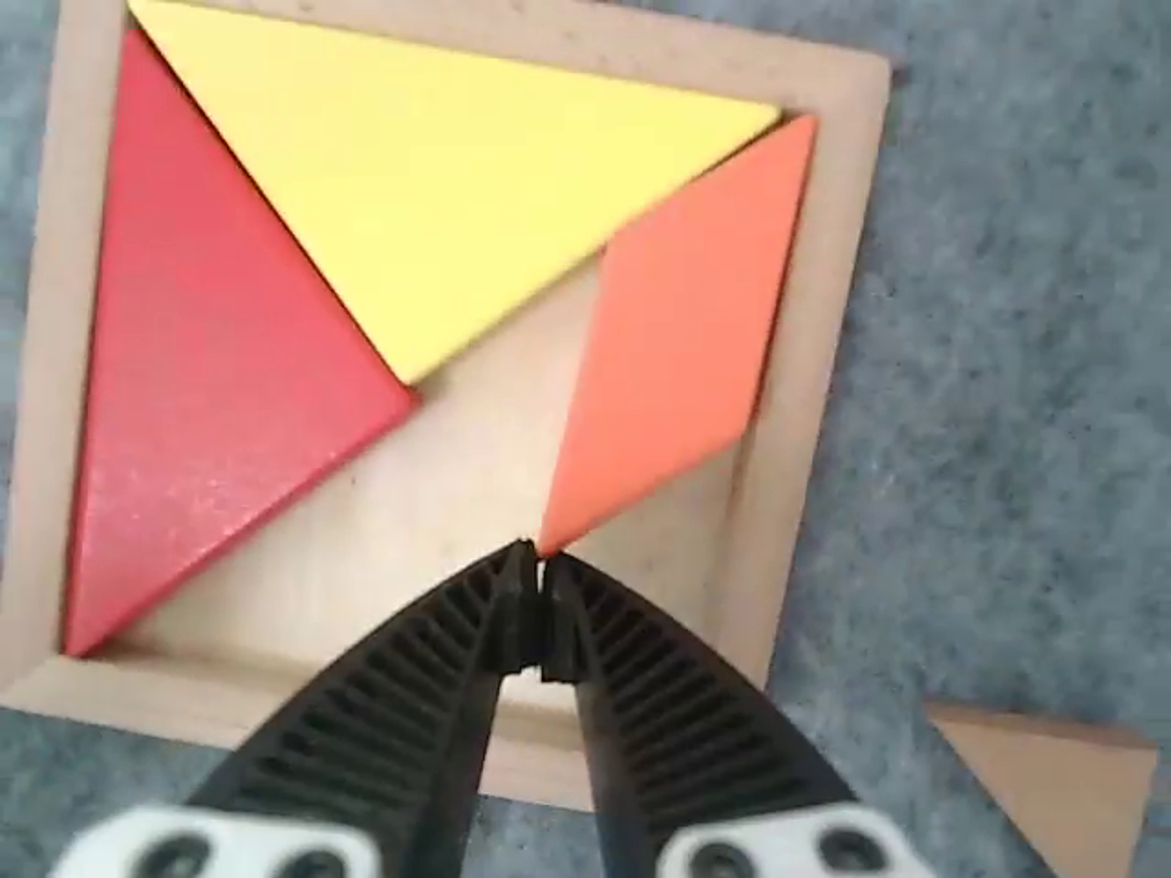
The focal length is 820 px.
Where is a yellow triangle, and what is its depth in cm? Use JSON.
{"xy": [438, 185], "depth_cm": 12.3}
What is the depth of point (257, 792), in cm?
7.8
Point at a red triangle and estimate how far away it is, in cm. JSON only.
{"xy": [204, 401], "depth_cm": 12.5}
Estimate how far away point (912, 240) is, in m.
0.132
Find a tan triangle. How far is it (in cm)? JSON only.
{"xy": [1051, 787], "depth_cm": 13.2}
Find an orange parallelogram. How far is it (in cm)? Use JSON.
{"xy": [677, 346], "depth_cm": 12.5}
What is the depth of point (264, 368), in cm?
12.4
